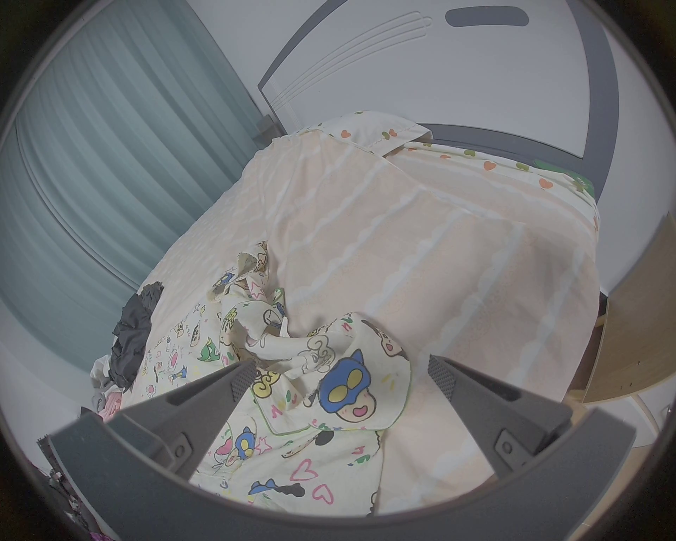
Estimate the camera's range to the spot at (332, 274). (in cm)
around 23.1 cm
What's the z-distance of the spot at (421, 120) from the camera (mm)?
around 370 mm
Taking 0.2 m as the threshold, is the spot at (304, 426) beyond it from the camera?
no
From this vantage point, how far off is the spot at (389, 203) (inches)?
around 9.7 in
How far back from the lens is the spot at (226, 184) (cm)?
around 124.1 cm
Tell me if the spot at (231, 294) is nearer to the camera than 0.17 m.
no
